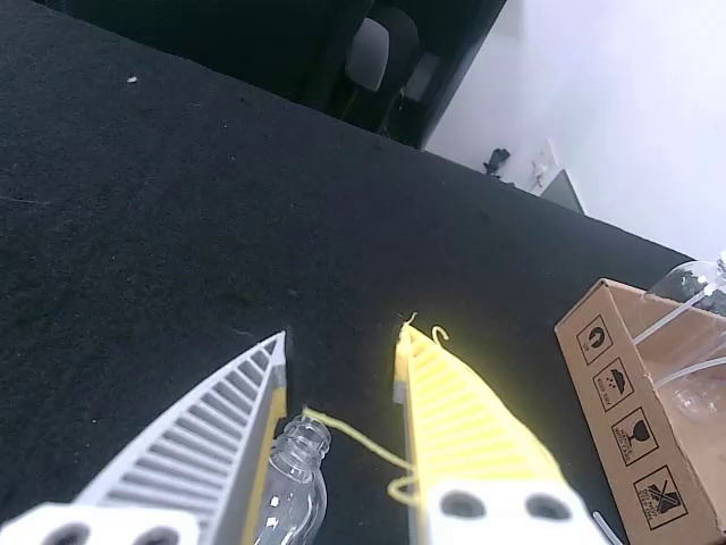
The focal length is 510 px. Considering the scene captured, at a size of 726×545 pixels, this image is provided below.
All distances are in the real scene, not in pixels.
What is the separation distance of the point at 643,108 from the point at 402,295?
1336 mm

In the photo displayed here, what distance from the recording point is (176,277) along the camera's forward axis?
272 mm

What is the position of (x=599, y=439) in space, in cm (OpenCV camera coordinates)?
(14.7, 10.2, 30.5)

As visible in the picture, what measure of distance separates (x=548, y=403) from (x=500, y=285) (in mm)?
96

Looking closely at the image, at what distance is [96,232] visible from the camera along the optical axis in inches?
10.80

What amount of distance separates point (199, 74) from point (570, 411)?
1.219ft

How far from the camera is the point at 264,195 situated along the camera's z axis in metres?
0.349

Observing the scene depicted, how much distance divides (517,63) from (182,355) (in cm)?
186.5

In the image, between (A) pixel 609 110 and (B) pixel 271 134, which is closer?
(B) pixel 271 134

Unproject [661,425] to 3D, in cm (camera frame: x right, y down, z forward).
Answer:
(16.2, 8.2, 26.8)

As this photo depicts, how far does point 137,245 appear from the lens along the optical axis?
0.908 feet

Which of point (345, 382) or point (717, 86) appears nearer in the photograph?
point (345, 382)

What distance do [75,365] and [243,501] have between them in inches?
6.37

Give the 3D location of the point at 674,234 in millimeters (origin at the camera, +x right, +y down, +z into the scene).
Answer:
(715, -69, 1138)

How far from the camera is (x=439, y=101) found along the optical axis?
6.302 ft

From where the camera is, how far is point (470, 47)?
174.6cm

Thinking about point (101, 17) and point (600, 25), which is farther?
point (600, 25)

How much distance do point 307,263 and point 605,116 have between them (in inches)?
58.39

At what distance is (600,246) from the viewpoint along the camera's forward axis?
479 mm

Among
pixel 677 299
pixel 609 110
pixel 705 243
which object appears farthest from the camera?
pixel 609 110

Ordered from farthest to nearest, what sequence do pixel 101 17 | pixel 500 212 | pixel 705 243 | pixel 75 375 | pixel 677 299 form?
pixel 705 243
pixel 101 17
pixel 500 212
pixel 677 299
pixel 75 375

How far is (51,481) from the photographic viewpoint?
0.186 metres

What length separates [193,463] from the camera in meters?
0.086
